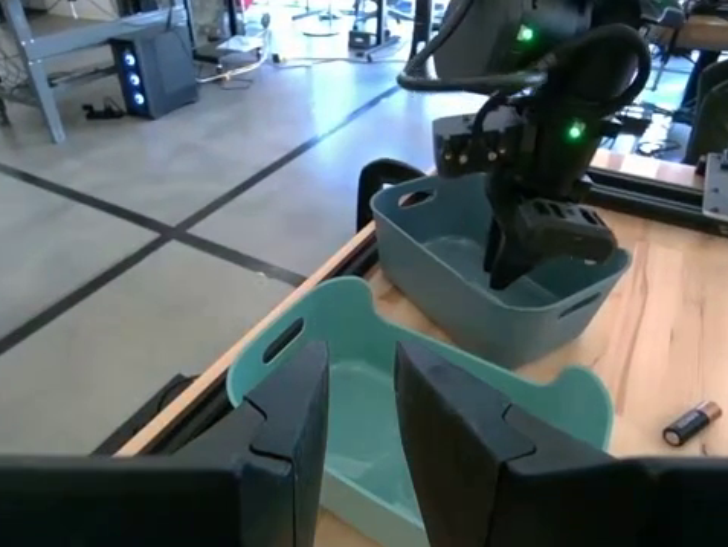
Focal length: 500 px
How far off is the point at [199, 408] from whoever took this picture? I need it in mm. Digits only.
347
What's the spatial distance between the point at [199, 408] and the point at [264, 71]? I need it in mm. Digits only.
4209
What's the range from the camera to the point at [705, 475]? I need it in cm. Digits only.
3.8
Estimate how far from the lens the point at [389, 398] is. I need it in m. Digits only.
0.381
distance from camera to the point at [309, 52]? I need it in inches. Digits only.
175.3
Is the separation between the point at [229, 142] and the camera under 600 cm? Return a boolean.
True
